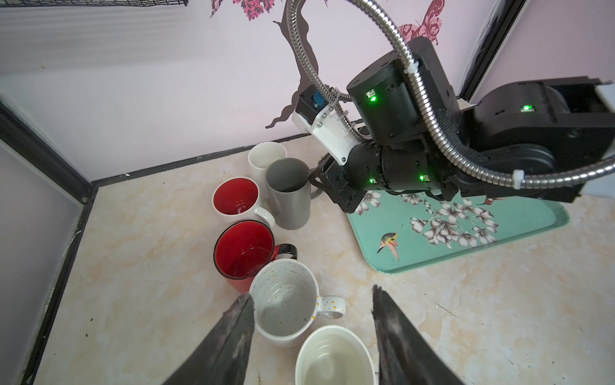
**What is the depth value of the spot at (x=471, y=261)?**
39.6 centimetres

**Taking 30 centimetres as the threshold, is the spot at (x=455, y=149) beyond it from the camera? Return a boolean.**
False

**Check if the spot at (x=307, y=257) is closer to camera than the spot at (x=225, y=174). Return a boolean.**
True

